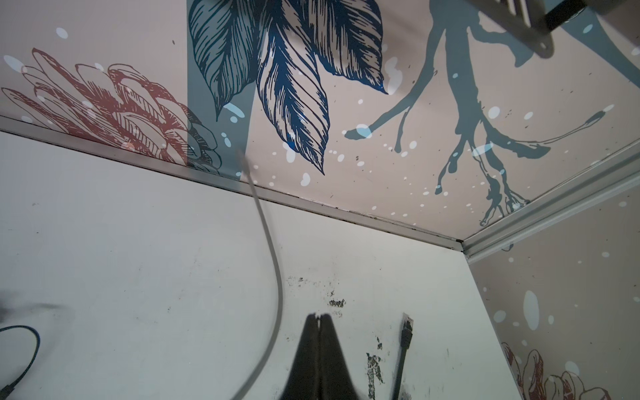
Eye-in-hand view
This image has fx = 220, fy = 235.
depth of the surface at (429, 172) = 413 mm.
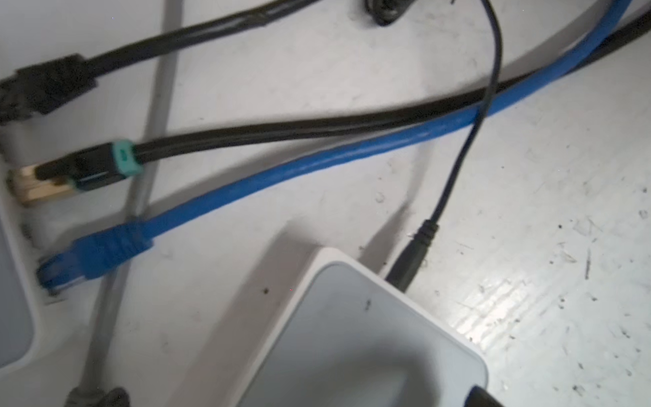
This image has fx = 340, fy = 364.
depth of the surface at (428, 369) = 110 mm.
